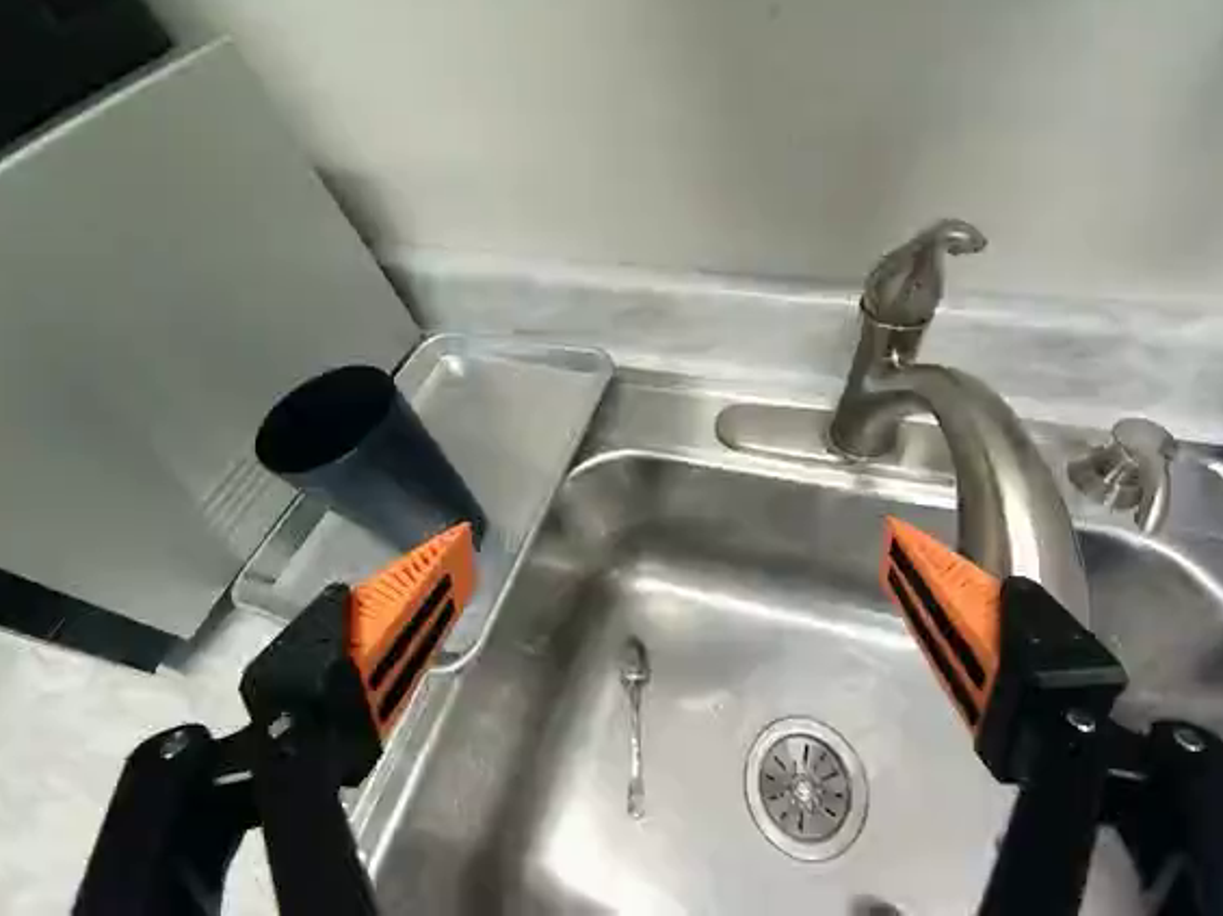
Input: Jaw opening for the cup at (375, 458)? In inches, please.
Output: Approximately 3.2 in.
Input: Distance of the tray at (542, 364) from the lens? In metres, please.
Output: I'd estimate 0.574 m.
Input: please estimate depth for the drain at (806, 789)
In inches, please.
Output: Looks like 19.5 in.
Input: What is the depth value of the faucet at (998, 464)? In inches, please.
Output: Looks like 8.7 in.
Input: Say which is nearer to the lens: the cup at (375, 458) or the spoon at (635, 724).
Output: The cup is closest.
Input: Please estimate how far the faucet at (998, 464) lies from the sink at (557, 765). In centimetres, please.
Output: I'd say 50.1 cm.
